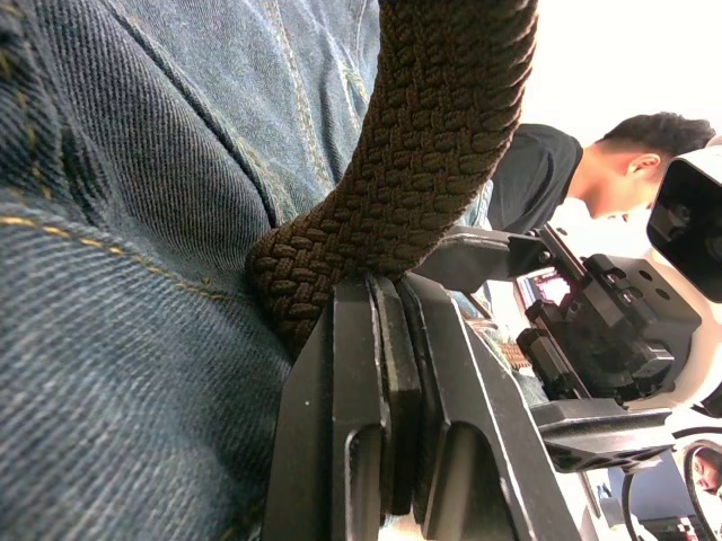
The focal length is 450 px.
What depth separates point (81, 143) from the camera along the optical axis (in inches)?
2.67

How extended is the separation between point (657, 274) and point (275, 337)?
15.2 cm

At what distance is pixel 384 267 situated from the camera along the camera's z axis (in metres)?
0.091

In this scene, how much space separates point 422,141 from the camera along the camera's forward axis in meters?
0.080

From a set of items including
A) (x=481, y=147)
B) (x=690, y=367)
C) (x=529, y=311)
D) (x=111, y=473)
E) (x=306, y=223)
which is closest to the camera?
(x=111, y=473)

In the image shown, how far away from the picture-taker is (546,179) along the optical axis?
92.7 centimetres

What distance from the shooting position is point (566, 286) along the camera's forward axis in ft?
0.639

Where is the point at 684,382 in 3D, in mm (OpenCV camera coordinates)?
(124, 43, 165)

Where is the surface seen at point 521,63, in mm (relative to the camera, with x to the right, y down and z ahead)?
(26, -32, 69)

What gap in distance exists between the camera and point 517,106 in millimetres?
72

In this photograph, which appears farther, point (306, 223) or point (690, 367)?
point (690, 367)

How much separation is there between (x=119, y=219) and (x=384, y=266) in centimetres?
5.0

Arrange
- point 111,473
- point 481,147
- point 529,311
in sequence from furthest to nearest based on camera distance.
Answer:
1. point 529,311
2. point 481,147
3. point 111,473

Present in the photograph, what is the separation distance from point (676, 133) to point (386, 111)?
42.87 inches

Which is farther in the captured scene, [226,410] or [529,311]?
[529,311]

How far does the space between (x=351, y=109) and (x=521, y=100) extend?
0.489 feet

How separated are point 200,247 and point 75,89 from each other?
0.036 meters

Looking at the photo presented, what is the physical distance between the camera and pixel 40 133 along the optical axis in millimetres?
61

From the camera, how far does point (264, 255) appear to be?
10.1cm

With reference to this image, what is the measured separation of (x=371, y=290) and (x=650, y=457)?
4.82 inches

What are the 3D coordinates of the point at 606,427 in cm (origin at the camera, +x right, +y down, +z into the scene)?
(7.4, 4.8, 13.0)

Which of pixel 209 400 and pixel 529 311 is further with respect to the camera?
pixel 529 311

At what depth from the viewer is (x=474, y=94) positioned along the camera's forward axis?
72 millimetres
